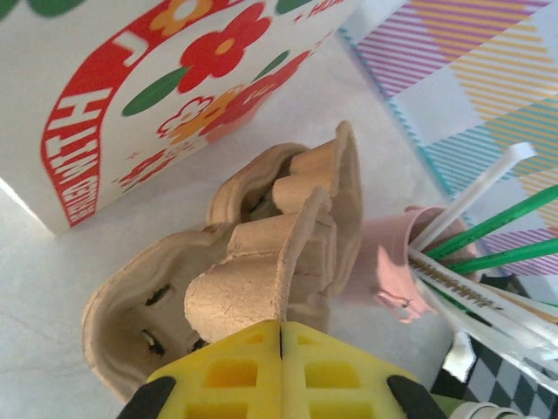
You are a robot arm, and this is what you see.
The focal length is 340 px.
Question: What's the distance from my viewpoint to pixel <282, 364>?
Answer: around 2.7 inches

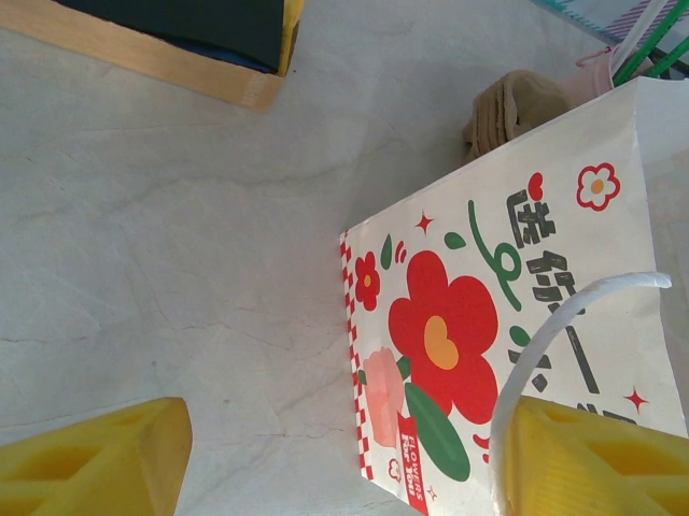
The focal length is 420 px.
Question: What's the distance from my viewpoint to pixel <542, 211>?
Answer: around 7.3 inches

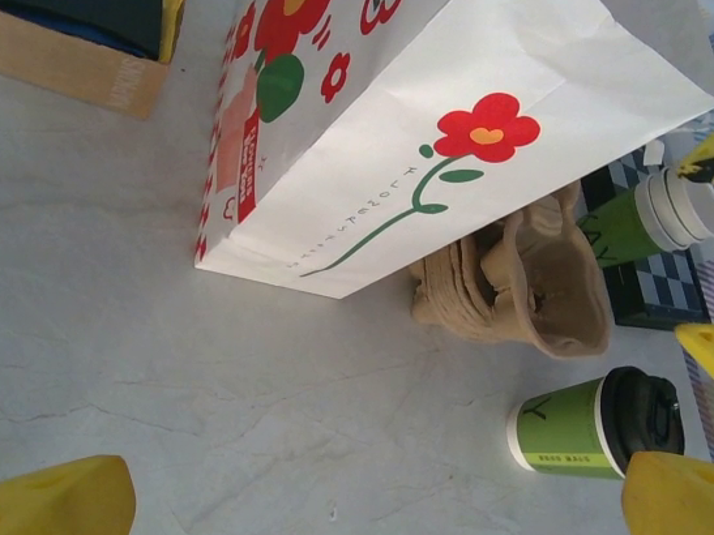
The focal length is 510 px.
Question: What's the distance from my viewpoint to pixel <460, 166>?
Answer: around 8.9 inches

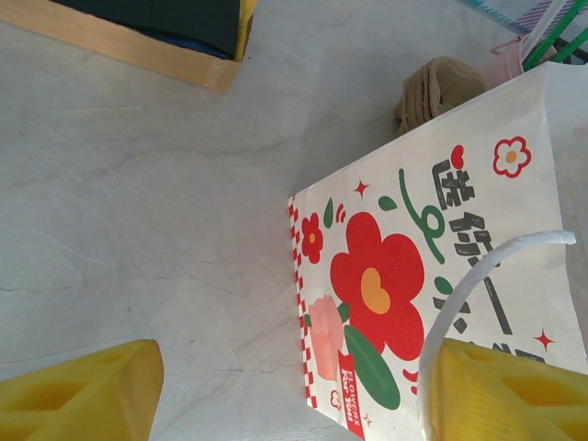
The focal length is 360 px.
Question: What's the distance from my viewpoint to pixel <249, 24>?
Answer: around 13.6 inches

